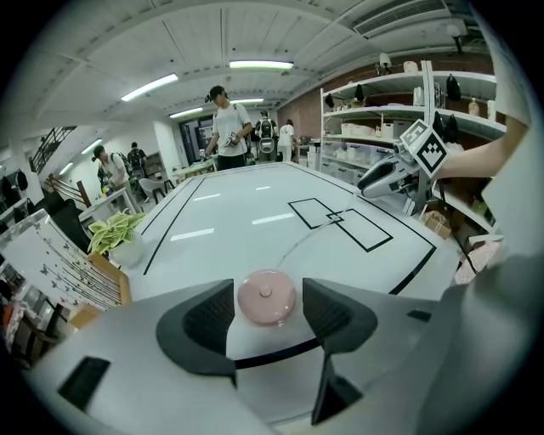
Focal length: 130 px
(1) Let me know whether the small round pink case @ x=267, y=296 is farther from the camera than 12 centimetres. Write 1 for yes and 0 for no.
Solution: 0
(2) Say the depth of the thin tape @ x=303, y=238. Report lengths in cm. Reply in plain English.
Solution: Looks like 17.7 centimetres.
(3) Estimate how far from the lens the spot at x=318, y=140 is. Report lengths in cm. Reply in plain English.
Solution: Somewhere near 300.1 centimetres.
